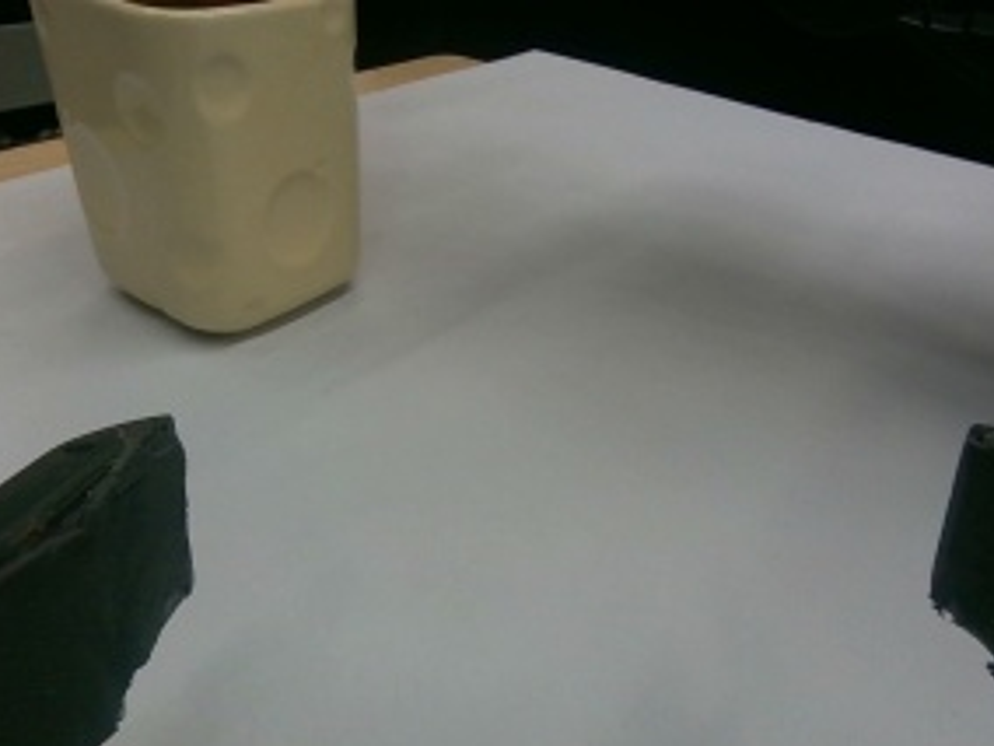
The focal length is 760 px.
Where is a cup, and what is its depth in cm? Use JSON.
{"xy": [204, 96], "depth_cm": 22.4}
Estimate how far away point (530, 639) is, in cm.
19.0
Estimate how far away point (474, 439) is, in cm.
24.9
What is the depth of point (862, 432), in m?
0.269
